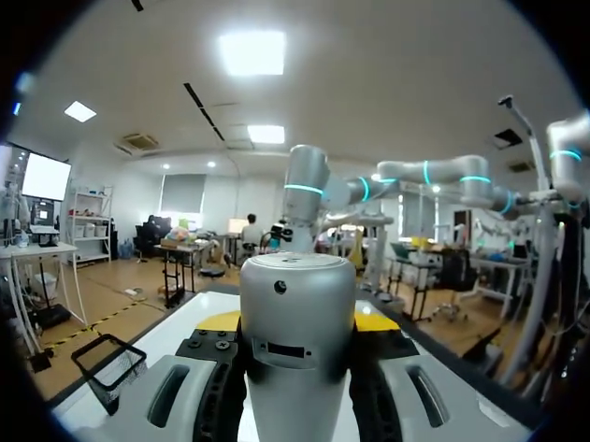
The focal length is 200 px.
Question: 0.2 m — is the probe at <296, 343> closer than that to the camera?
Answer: yes

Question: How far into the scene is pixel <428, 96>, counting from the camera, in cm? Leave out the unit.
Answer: 158.9

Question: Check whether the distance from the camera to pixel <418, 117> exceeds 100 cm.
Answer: yes

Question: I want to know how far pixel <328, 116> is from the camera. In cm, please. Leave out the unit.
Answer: 254.1

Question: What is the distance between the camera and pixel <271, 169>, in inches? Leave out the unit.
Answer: 188.0

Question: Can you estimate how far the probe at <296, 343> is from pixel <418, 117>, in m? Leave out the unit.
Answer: 3.020

